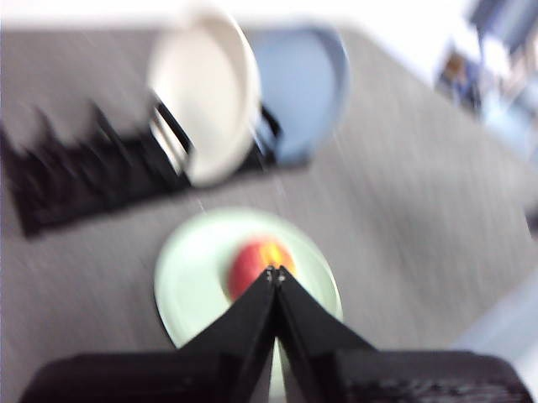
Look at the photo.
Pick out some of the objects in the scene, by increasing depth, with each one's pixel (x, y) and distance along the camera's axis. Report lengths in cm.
- red apple: [254, 257]; 38.4 cm
- light green plate: [192, 265]; 43.1 cm
- black dish rack: [54, 184]; 43.2 cm
- white plate: [203, 68]; 50.6 cm
- blue plate: [304, 70]; 57.0 cm

